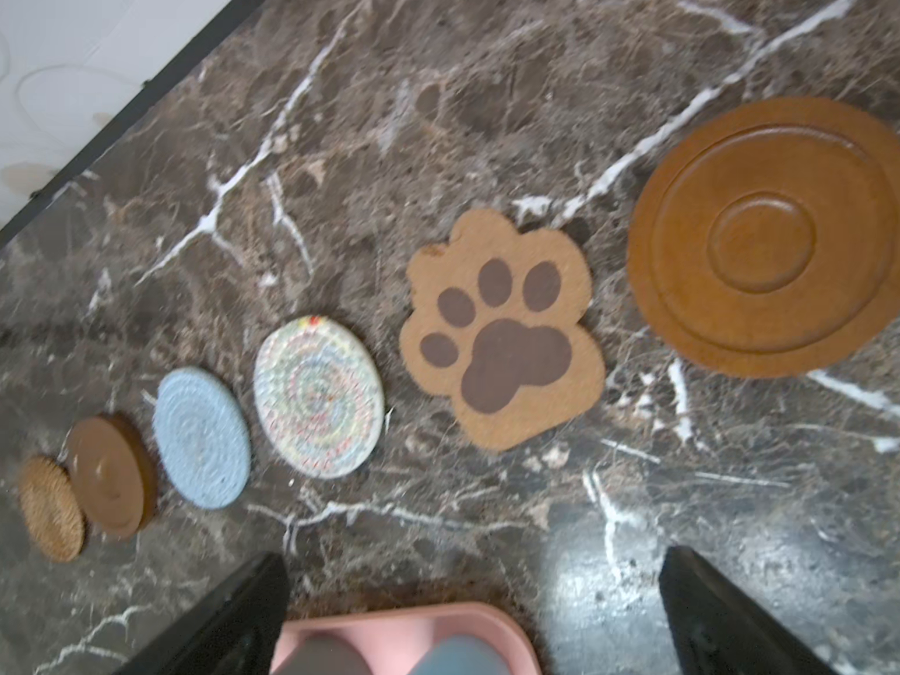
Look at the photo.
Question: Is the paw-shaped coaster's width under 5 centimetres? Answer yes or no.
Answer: no

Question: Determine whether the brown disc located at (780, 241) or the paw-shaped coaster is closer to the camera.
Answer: the brown disc

